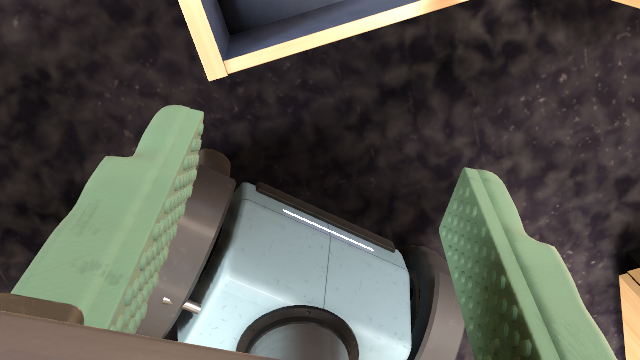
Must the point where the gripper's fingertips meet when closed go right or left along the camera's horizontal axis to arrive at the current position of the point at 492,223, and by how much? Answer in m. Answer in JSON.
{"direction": "right", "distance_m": 0.035}

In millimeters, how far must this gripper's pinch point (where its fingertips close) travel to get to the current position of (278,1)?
442

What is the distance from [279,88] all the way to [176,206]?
1059 mm

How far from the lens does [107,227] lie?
98 millimetres

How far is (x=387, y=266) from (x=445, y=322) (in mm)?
139

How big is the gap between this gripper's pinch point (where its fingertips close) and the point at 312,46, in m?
0.34

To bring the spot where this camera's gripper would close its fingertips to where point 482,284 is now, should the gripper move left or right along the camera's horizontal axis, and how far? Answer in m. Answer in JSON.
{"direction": "right", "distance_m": 0.031}

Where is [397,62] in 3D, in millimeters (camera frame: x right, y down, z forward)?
(148, -225, 1162)

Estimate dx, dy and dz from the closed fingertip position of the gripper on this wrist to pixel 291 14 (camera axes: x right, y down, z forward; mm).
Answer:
(-28, -153, 414)

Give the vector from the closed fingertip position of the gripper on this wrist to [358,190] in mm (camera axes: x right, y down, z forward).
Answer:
(79, 24, 1117)

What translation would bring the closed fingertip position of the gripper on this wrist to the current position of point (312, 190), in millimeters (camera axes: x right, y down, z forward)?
(-17, 24, 1109)

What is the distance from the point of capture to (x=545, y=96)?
1.22m

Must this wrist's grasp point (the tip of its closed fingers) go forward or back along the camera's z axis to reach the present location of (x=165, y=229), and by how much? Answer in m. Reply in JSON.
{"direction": "back", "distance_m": 0.039}

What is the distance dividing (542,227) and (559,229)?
4.1cm

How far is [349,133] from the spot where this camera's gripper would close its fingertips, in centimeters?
106.8

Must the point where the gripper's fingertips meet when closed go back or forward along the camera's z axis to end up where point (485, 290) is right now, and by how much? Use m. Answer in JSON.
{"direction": "back", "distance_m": 0.032}

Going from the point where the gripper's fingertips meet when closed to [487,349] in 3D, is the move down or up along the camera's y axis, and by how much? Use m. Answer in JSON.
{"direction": "down", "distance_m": 0.034}

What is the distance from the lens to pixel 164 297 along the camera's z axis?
918 mm

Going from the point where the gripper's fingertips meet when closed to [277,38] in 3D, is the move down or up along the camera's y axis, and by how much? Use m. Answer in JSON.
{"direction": "up", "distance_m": 0.114}

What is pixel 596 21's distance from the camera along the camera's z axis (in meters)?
1.16
